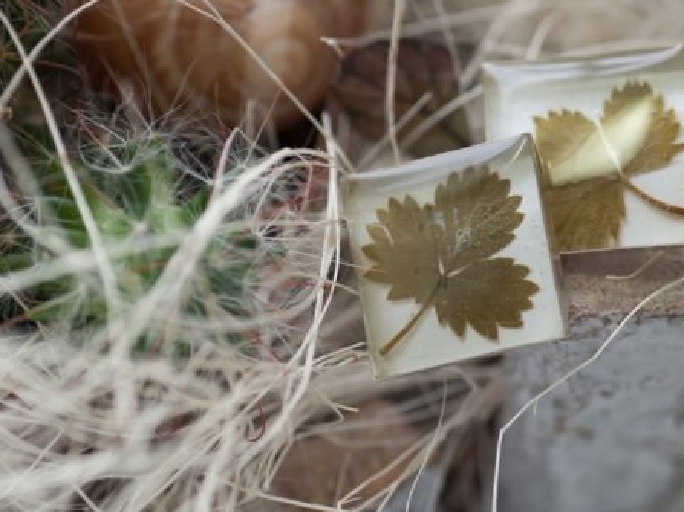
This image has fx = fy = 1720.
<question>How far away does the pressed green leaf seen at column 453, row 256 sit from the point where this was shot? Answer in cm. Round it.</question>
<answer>12 centimeters</answer>
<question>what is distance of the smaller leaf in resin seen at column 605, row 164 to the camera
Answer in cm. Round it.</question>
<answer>12 centimeters</answer>
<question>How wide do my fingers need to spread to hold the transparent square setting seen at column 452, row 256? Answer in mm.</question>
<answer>15 millimeters</answer>
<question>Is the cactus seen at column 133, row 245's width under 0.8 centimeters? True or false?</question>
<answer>False</answer>
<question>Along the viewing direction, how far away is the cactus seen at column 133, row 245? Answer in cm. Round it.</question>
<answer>12 centimeters</answer>
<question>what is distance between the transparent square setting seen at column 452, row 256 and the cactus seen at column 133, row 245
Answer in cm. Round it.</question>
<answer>2 centimeters</answer>
